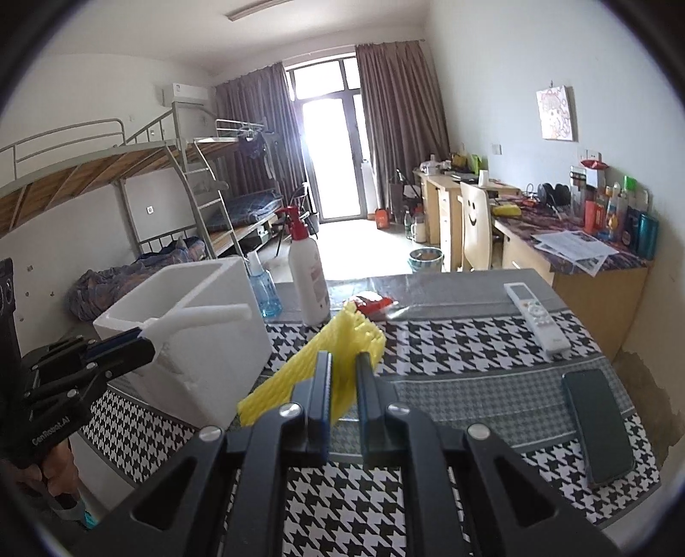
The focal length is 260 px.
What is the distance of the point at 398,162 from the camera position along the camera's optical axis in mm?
3308

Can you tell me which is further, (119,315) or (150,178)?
(150,178)

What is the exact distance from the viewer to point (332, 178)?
3736 millimetres

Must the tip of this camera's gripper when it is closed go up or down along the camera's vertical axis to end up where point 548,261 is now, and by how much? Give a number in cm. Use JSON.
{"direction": "up", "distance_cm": 11.4}

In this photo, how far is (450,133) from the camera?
281.3 centimetres

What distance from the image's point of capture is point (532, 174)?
1.23 meters

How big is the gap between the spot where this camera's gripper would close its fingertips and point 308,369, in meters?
0.02

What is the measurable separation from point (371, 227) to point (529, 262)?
2.94 meters

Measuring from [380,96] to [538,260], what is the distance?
11.419ft

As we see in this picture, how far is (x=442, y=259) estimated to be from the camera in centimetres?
171.0

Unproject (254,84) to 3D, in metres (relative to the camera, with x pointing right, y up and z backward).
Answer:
(-1.335, 3.156, -2.891)

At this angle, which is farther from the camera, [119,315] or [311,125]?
[311,125]

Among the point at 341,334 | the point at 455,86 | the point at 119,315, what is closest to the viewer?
the point at 341,334

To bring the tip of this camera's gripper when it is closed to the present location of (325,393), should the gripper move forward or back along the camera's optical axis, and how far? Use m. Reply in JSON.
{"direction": "back", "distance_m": 0.042}

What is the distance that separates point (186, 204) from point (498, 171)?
3539mm

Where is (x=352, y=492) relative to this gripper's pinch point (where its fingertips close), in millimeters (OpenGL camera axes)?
(8, -153, -66)

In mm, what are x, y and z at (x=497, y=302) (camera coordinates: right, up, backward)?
(277, -19, -413)

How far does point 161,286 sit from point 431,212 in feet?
8.40

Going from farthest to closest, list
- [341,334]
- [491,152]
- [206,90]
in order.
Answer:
[206,90] > [491,152] > [341,334]

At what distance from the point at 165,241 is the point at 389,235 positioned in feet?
8.49

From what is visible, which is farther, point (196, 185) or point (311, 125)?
point (311, 125)

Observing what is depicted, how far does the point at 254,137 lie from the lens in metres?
2.55

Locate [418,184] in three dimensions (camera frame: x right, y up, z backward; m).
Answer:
(0.955, 1.363, -3.053)

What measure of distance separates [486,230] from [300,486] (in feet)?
3.42

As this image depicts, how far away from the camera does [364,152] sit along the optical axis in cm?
348.4

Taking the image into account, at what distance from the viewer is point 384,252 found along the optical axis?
2.68 metres

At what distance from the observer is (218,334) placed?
0.28 m
